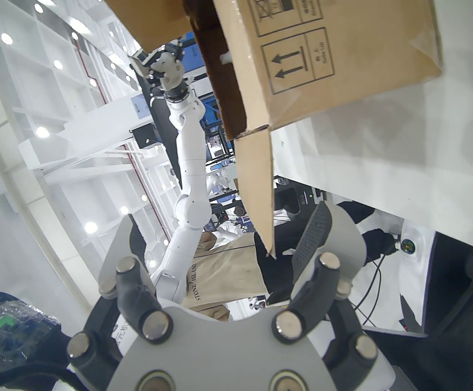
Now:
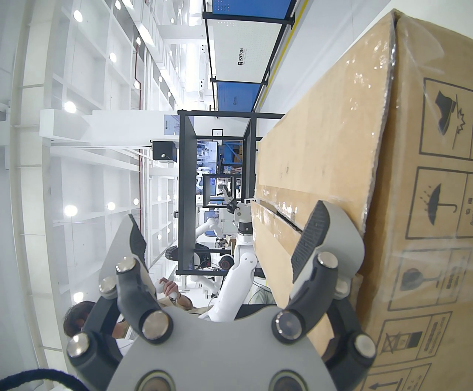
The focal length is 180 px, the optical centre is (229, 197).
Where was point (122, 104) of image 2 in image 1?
[87, 107]
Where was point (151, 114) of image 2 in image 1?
[117, 103]
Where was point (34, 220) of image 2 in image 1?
[62, 243]
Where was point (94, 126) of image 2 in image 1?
[72, 140]
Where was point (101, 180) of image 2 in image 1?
[104, 188]
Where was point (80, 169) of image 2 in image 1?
[80, 185]
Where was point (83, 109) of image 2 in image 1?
[54, 129]
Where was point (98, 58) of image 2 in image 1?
[45, 72]
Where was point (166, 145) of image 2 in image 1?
[145, 129]
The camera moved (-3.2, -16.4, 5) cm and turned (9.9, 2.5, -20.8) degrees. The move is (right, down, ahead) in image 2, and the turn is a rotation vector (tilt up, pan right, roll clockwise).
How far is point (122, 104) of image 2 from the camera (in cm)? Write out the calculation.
Same point in image 1: (87, 107)
Lens distortion: too large to triangulate
Estimated depth ≈ 423.8 cm
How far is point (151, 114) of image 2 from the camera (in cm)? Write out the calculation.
Same point in image 1: (117, 103)
Lens distortion: too large to triangulate
Estimated depth ≈ 326.9 cm
